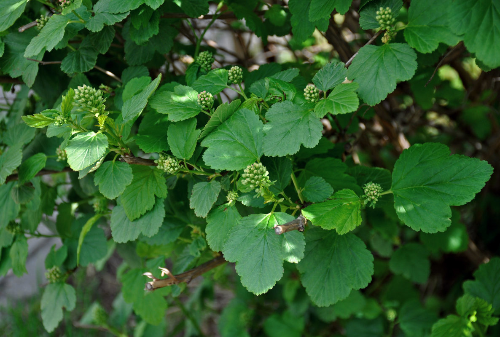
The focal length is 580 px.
**Question:** Does the camera see the small green leaflet at x=435, y=185 from a shorter distance than the spot at x=7, y=239? Yes or no?
**Answer:** Yes

**Question:** For this image, determine the depth of the thin twig at x=184, y=275.
**Answer:** Approximately 46.4 cm

**Question:** Find the distance between the leaf stem at x=297, y=188 and the camera.
**Answer:** Approximately 41.2 cm

**Question:** Depth reading at the flower bud cluster at x=89, y=100?
**Answer:** Approximately 39.3 cm

**Question:** Give me the depth of the spot at x=467, y=165.
**Answer:** Approximately 39.3 cm

**Question:** What's the range from the camera to the spot at x=341, y=277?
**Answer:** Approximately 41.5 cm

**Question:** Depth of the spot at x=176, y=105 from the viewer?
**Answer:** Approximately 40.5 cm

